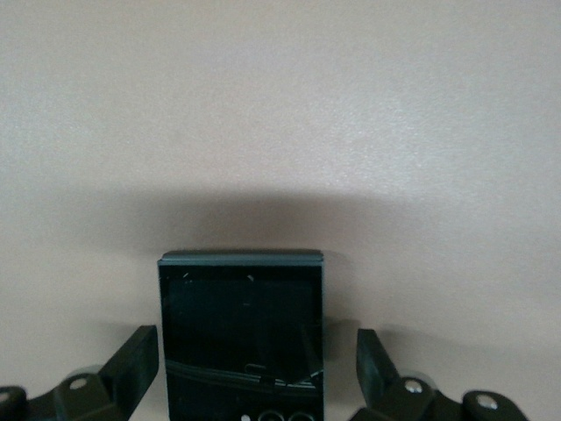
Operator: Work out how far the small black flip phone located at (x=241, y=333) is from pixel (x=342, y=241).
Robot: 59 millimeters
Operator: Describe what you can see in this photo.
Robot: A glossy black device with a dark screen and round lenses near its bottom edge sits against a plain beige surface. Black gripper fingers with visible screws reach in from the lower left and lower right. Soft shadows fall on the surface around the device.
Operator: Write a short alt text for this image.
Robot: Glossy black device between two gripper fingers
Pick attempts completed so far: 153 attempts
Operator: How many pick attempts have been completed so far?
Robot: 153 attempts
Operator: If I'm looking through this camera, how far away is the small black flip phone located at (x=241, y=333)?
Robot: 143 millimeters
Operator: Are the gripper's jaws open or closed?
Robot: The jaws are open, with a wide gap between them.
